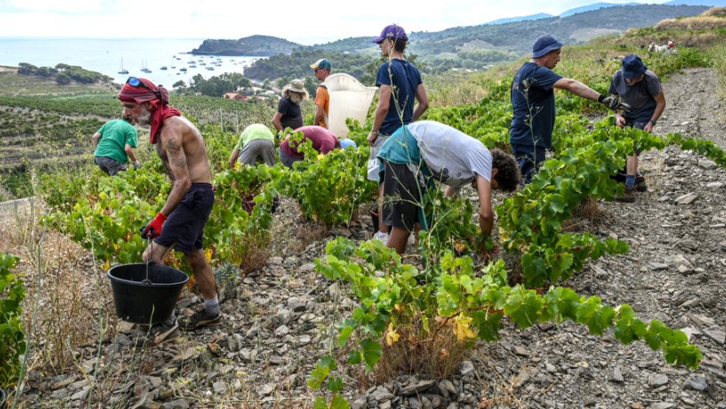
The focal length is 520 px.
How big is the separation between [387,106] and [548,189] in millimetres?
1499

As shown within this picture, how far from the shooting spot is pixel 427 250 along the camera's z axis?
3.02m

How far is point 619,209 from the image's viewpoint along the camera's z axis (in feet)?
17.3

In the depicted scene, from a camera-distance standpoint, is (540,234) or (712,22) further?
(712,22)

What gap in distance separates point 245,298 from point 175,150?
1.35 metres

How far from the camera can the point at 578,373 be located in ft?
9.51

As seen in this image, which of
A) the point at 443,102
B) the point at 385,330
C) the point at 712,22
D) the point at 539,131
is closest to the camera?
the point at 385,330

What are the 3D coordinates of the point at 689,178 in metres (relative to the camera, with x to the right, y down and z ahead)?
(3.74, -0.30, 6.01)

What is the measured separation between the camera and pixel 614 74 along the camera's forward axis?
566 centimetres

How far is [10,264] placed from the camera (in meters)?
2.82

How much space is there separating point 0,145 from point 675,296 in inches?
1210

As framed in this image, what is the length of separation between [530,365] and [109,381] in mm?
2377

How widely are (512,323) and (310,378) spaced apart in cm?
163

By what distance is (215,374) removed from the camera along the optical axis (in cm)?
307

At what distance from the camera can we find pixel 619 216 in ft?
16.6

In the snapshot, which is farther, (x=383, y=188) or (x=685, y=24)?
(x=685, y=24)

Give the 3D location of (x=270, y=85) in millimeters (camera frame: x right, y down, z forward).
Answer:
(-9222, -11902, 52406)

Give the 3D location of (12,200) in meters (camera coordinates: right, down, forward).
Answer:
(-5.80, -0.06, 8.66)

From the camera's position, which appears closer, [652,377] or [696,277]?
[652,377]

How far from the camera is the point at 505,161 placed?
3258 mm

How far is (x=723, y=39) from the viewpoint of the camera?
26.9m

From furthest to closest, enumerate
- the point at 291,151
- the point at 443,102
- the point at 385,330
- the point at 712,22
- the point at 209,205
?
1. the point at 712,22
2. the point at 443,102
3. the point at 291,151
4. the point at 209,205
5. the point at 385,330

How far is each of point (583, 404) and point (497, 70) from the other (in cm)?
3491
